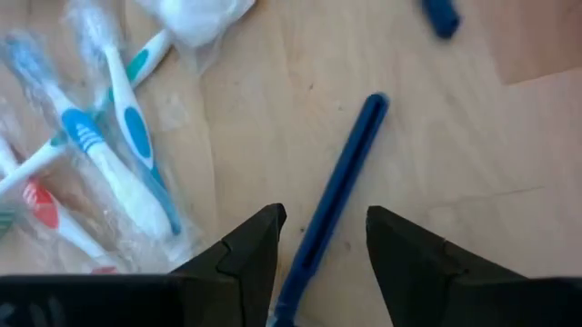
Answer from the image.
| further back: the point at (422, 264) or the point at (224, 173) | point at (224, 173) |
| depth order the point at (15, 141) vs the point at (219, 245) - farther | point at (15, 141) |
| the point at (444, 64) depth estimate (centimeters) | 12.7 |
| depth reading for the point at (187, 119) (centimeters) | 15.3 |
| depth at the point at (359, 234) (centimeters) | 12.2 |
